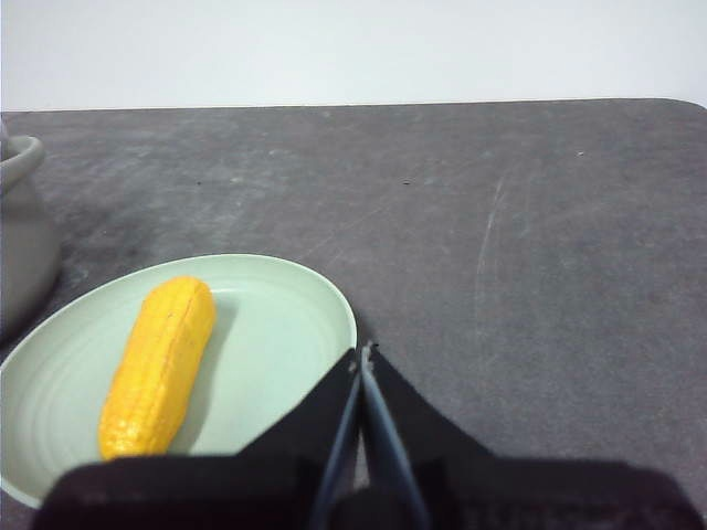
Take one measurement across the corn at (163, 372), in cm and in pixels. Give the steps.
Real span ≈ 3.8 cm
Edge pixels: (122, 359), (193, 382)
Span in the image = √((193 − 122)² + (382 − 359)²) = 75 px
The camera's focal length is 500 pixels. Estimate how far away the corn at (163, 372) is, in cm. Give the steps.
Distance from the camera = focal length × real span / span in the image = 500 × 3.8 / 75 = 25.3 cm
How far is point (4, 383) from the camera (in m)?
0.272
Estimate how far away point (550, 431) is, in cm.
25.2
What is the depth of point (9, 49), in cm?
78.6
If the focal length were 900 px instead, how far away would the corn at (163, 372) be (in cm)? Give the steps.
Distance from the camera = focal length × real span / span in the image = 900 × 3.8 / 75 = 45.6 cm
